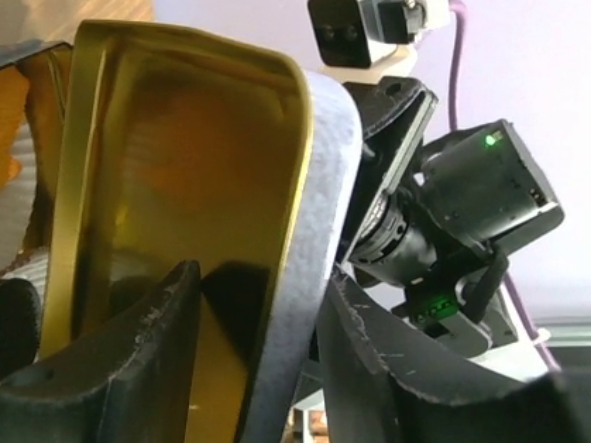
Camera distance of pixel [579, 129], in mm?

658

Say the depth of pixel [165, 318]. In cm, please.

10.2

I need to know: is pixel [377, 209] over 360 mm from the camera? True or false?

False

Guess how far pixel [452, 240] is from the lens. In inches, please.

12.7

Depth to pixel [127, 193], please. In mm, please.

167

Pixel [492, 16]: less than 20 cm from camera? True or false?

False

